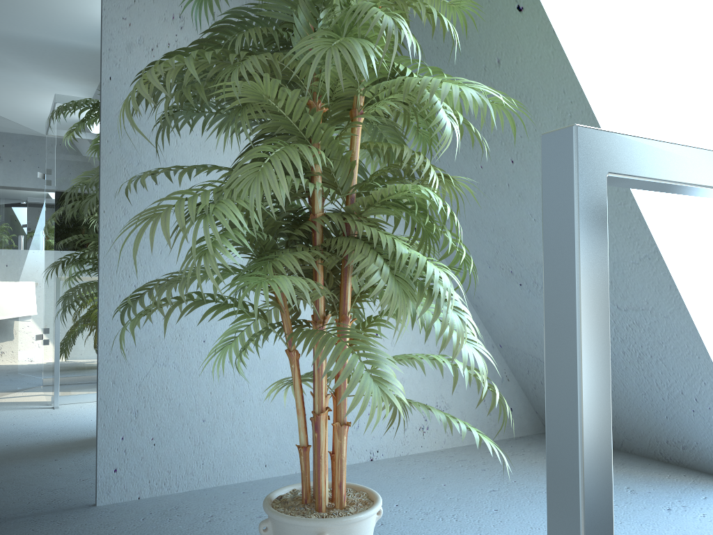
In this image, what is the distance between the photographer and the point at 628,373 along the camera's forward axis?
2.53 m

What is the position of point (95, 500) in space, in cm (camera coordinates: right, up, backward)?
(-93, -83, -220)

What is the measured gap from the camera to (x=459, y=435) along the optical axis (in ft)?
9.87

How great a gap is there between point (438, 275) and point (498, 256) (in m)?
1.54

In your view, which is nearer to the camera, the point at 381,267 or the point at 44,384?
the point at 381,267

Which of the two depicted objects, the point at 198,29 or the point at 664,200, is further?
the point at 198,29

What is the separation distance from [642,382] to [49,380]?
7.39ft

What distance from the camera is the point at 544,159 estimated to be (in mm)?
405

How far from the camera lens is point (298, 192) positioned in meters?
1.45

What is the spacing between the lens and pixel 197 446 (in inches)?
93.4

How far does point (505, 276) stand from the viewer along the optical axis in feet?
8.97

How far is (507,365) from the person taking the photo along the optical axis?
3.18 meters

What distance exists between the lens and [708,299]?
2.16 metres

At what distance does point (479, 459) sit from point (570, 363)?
256 centimetres

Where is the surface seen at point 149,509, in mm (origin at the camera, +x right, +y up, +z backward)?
(-723, -844, -2154)

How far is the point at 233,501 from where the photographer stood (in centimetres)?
224

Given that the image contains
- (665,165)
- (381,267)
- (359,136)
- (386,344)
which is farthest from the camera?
(386,344)

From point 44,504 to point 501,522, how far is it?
155 cm

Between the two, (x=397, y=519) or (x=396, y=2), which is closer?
(x=396, y=2)

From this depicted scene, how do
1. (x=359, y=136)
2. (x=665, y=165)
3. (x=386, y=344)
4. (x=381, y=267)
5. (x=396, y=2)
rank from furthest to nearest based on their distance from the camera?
(x=386, y=344) → (x=396, y=2) → (x=359, y=136) → (x=381, y=267) → (x=665, y=165)

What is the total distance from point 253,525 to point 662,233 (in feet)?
5.42

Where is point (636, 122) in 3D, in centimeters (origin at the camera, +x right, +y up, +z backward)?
(91, 47, -200)

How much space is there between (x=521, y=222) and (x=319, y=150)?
1322 millimetres
